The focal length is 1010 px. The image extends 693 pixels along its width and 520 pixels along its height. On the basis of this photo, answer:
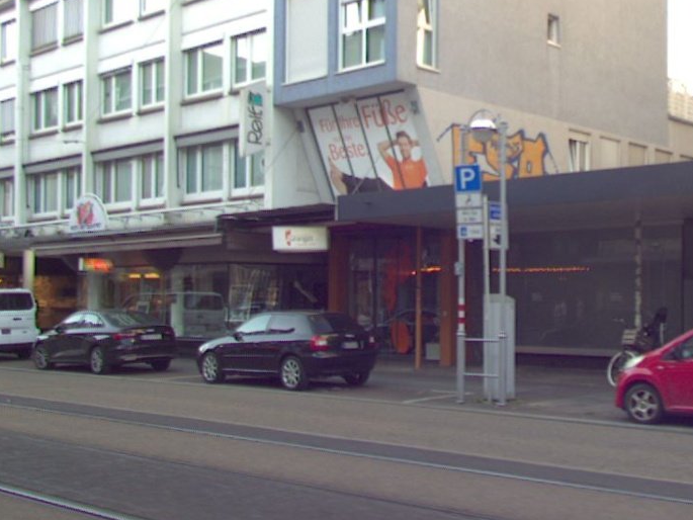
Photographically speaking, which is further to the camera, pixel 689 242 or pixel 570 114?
pixel 570 114

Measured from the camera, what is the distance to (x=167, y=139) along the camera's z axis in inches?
1140

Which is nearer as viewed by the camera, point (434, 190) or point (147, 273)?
point (434, 190)

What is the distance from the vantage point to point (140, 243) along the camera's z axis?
1065 inches

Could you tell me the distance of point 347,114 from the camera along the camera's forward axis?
24.9 metres

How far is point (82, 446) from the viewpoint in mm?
10282

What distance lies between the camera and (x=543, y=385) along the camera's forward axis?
18660 millimetres

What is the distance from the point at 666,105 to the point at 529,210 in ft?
46.7

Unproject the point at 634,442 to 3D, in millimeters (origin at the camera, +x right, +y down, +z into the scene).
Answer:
(3337, 2045, 11327)

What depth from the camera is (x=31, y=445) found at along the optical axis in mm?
10318

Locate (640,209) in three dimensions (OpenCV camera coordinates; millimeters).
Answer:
(5414, -903, 18116)

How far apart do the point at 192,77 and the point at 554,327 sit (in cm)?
1339

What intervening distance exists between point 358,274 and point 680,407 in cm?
1502

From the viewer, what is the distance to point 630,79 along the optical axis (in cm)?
2920

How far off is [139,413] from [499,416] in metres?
5.14

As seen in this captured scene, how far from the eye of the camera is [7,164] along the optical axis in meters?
36.9

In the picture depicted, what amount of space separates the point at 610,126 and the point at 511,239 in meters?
14.0

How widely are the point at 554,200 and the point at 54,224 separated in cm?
2031

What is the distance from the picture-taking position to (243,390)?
19.3m

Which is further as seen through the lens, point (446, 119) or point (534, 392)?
point (446, 119)

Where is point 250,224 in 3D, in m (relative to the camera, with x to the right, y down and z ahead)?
(-2.27, -0.83, 24.75)

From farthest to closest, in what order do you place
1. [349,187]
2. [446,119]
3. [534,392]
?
[349,187], [446,119], [534,392]

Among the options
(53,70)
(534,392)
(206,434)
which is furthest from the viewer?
(53,70)
